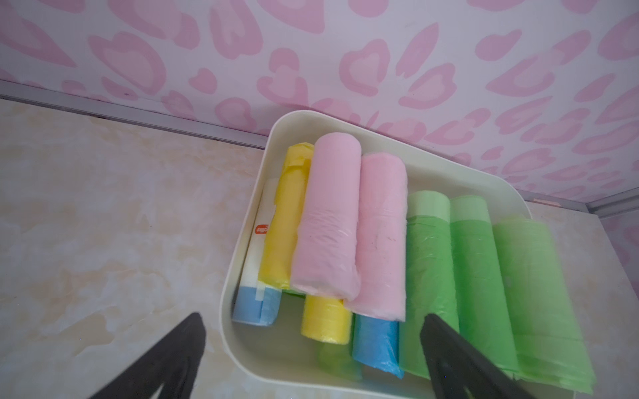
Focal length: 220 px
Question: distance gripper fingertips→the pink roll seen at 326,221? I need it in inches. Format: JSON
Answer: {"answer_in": 3.1}

